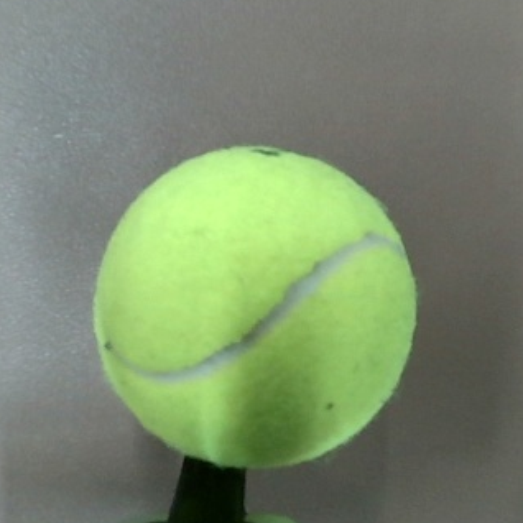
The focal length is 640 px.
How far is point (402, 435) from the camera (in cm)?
16.2
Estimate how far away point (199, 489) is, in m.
0.14
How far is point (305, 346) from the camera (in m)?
0.11
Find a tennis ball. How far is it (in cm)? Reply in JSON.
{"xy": [257, 291], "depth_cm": 10.6}
